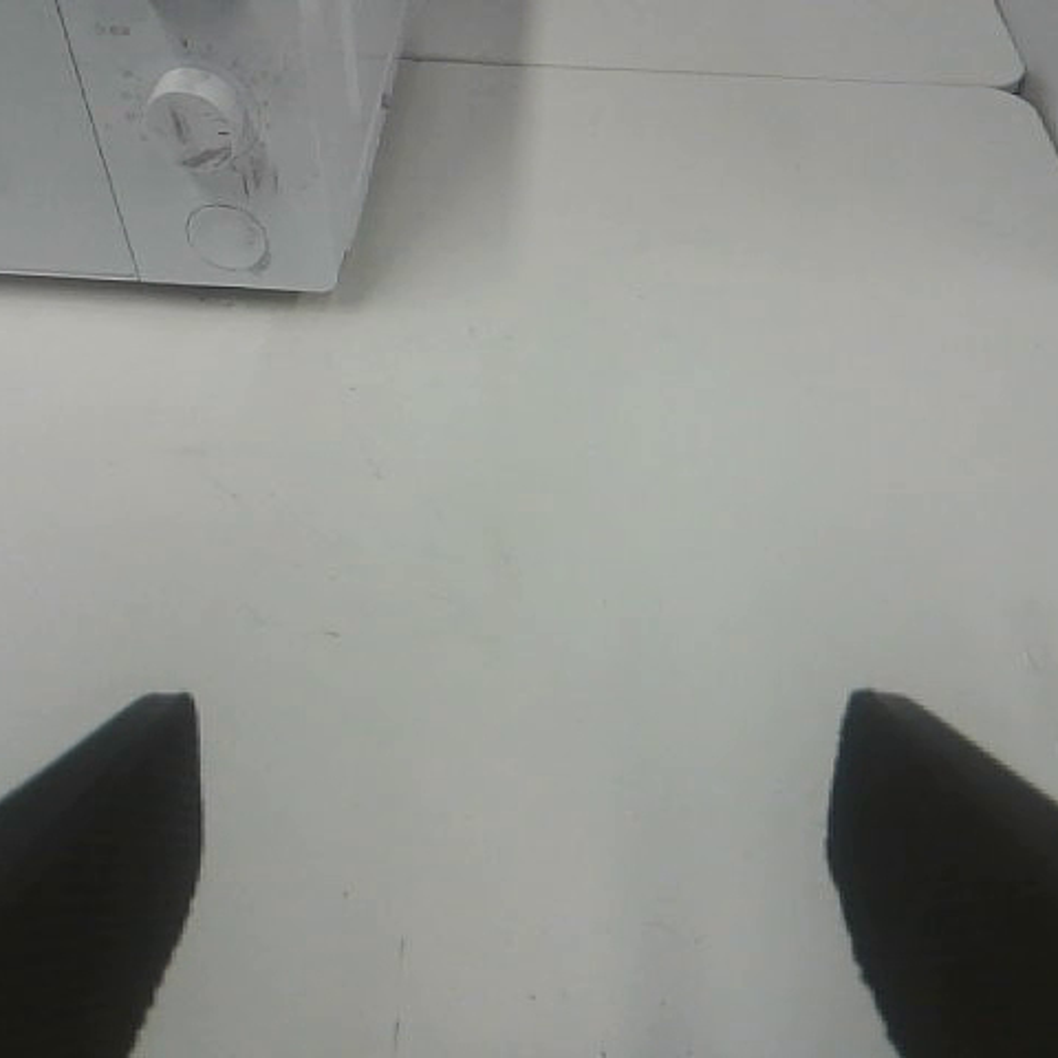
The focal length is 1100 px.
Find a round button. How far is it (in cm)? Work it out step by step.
Location: (225, 236)
Opposite edges: (188, 238), (265, 238)
Span in the image = 265 − 188 = 77 px
Physical span ≈ 3.5 cm
Distance from the camera = focal length × physical span ÷ span in the image = 1100 × 3.5 ÷ 77 = 50.0 cm
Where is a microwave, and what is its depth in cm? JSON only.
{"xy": [148, 142], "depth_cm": 46.3}
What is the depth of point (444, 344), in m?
0.526
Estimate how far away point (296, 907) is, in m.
0.352
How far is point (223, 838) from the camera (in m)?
0.367
